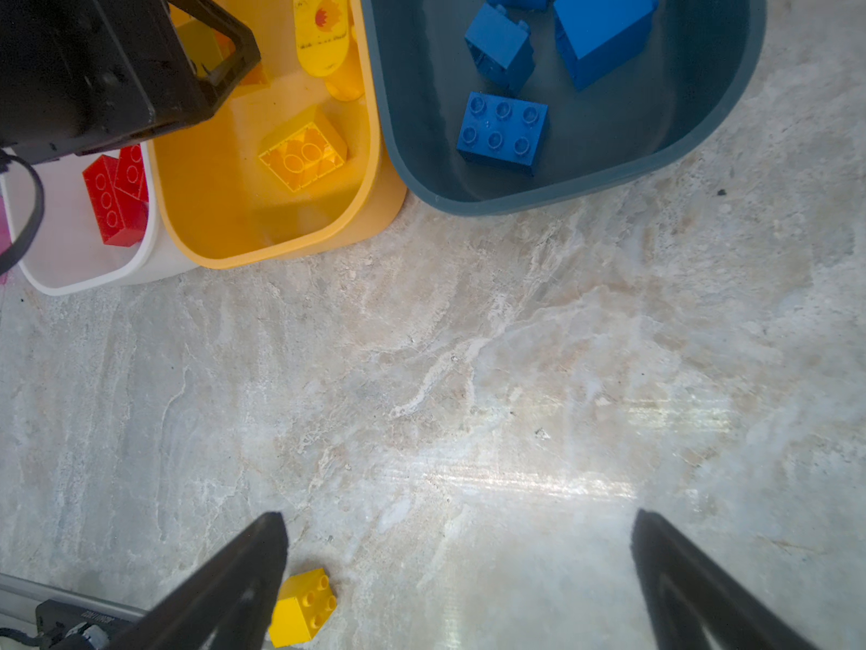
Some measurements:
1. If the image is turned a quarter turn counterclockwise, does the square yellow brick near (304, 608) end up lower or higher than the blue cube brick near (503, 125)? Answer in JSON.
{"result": "lower"}
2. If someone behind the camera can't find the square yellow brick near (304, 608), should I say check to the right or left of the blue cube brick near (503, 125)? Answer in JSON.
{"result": "left"}
